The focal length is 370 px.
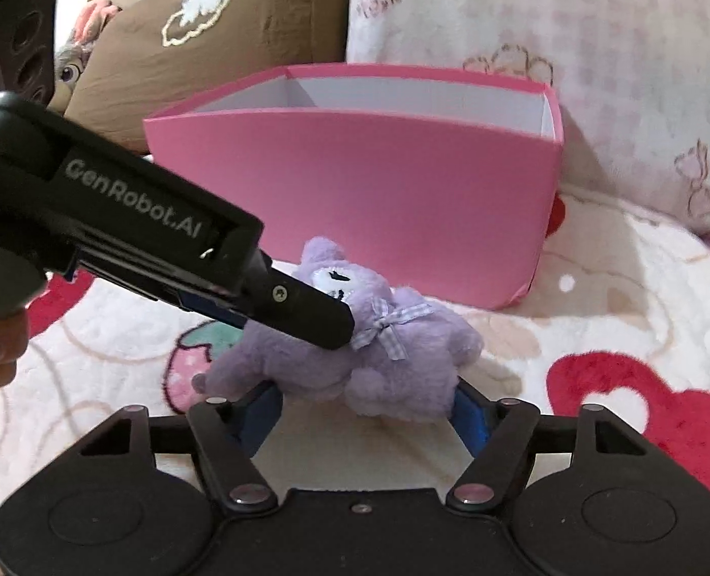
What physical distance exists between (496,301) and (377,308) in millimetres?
105

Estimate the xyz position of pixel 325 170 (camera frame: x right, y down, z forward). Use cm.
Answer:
(-1.6, -6.6, 20.5)

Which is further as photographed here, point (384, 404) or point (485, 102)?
point (485, 102)

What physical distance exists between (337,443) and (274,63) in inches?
16.08

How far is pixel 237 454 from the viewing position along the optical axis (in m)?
0.069

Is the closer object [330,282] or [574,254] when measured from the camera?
[330,282]

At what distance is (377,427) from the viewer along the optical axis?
16.4 cm

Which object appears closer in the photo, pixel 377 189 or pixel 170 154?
pixel 377 189

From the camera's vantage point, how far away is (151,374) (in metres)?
0.196

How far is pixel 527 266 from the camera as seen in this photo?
189 mm

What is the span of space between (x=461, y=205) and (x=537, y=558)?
169 millimetres

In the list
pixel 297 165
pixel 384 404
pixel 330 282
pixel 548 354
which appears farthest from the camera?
pixel 297 165

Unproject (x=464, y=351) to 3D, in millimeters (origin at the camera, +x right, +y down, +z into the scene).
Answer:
(41, 24, 136)

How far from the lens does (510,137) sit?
0.151 m

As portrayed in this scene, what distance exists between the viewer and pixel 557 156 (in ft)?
0.480

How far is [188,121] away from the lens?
22.0 cm

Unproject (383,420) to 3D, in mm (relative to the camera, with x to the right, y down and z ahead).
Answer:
(13, 61, 166)

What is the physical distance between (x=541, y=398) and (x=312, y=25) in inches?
17.15

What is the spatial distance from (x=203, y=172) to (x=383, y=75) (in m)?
0.213

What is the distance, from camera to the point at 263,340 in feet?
0.456

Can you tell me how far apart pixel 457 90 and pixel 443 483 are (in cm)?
33.2

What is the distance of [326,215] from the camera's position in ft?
0.742

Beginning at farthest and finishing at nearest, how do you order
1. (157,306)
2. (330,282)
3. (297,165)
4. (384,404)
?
(157,306) → (297,165) → (330,282) → (384,404)
